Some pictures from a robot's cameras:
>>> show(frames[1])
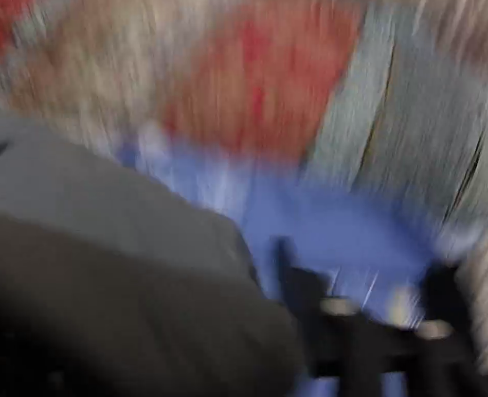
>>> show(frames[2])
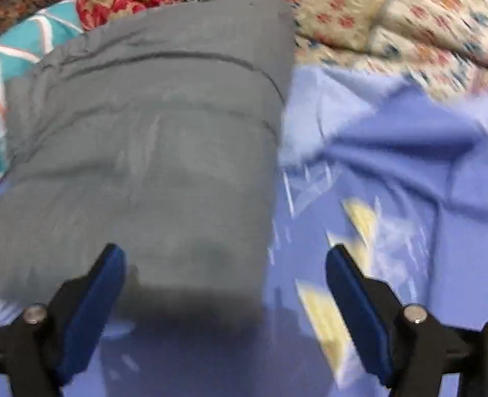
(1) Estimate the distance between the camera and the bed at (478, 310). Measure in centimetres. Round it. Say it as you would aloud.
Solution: Eighteen centimetres.
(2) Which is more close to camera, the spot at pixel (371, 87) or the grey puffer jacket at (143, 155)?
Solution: The grey puffer jacket at (143, 155).
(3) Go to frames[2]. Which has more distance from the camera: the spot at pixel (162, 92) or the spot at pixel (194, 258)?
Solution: The spot at pixel (162, 92).
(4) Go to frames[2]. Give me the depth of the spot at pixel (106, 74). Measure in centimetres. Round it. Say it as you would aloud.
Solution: Twenty-three centimetres.
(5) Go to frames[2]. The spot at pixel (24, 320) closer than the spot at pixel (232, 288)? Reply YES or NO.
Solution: YES.
